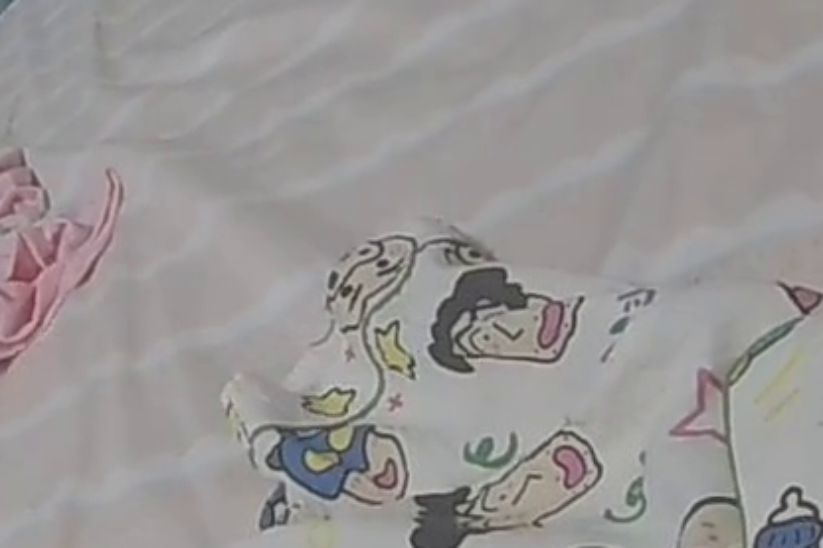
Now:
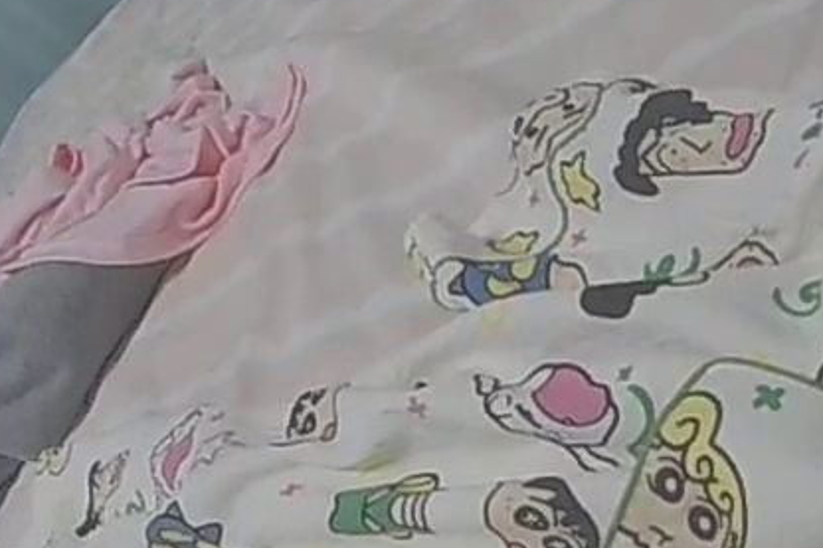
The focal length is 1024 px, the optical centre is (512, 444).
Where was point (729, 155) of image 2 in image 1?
[540, 345]
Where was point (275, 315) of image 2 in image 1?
[96, 456]
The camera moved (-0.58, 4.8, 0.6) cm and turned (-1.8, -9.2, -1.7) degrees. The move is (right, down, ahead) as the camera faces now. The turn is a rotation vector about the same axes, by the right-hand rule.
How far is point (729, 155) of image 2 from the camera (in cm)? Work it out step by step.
Same point in image 1: (540, 345)
Lens distortion: too large to triangulate
Estimated depth ~ 29.0 cm
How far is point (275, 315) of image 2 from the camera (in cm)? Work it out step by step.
Same point in image 1: (96, 456)
Lens distortion: too large to triangulate
Estimated depth ~ 48.7 cm
